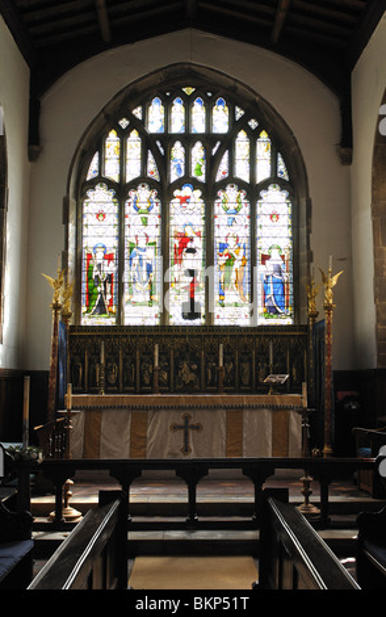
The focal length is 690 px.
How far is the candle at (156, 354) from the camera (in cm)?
856.6
